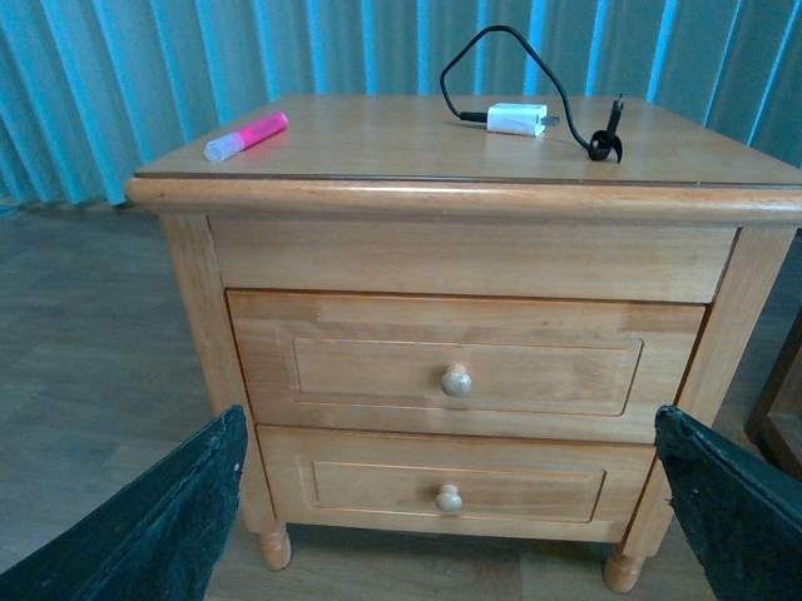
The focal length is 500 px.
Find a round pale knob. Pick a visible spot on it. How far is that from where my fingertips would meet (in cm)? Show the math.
Where the fingertips would meet: pixel (440, 418), depth: about 10.0 cm
Round pale knob: pixel (458, 381), depth: about 39.6 cm
Ahead = object depth - fingertip depth = 39.6 - 10.0 = 29.6 cm
Right of the fingertips: about 3.7 cm
Down from the fingertips: about 3.7 cm
Total distance = sqrt(ahead^2 + right^2 + down^2) = sqrt(29.6^2 + 3.7^2 + 3.7^2) = 30.1 cm
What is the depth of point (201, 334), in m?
0.411
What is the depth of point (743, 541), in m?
0.077
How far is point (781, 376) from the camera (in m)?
0.695
